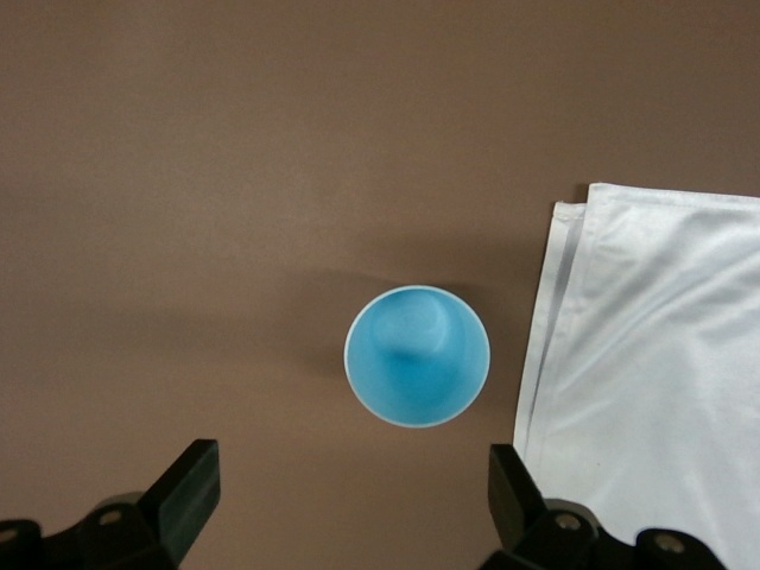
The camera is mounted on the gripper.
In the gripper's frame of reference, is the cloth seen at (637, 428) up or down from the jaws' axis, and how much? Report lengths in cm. down by 5.1 cm
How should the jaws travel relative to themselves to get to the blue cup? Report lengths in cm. right by 3.5 cm; up by 0.3 cm; forward by 16.4 cm
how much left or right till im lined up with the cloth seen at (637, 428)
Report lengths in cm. right by 19.2 cm
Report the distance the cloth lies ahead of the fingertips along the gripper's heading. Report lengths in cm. 15.9 cm
